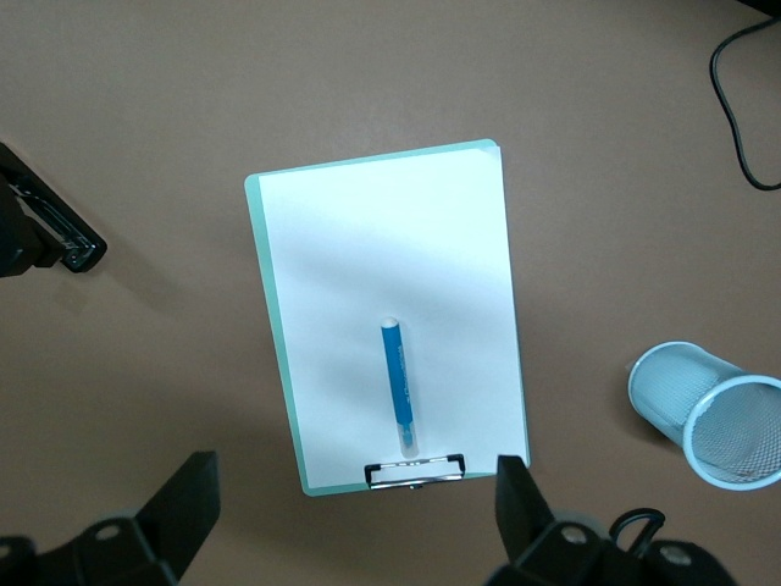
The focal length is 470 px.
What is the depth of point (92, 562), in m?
0.096
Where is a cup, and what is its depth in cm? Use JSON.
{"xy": [716, 409], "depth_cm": 41.8}
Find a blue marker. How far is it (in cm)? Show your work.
Pixel: (392, 335)
Endpoints: (388, 317), (411, 457)
Apparent span = √((411 − 388)² + (457 − 317)²) = 142 px
Real span ≈ 13.7 cm
Depth = focal length × real span / apparent span = 470 × 13.7 / 142 = 45.3 cm
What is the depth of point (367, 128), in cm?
40.5
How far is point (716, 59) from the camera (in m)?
0.386
